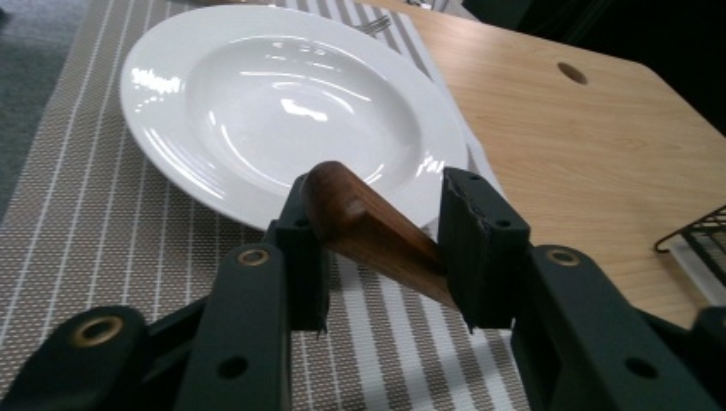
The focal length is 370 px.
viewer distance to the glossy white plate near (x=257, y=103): 0.25 meters
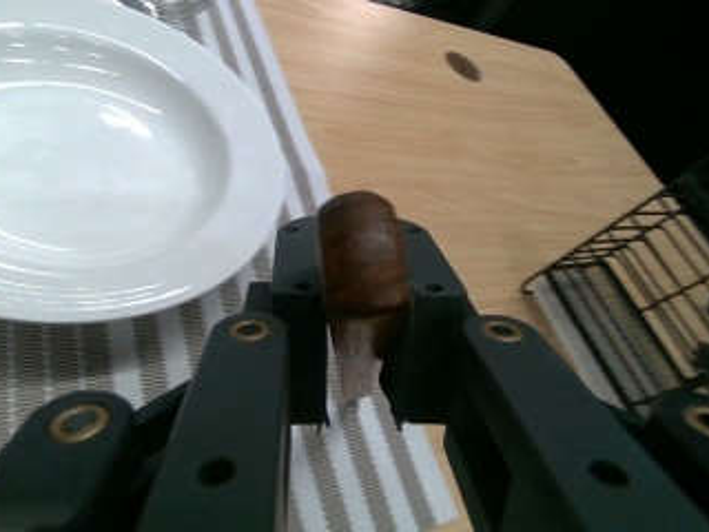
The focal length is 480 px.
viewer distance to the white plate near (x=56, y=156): 0.24 meters
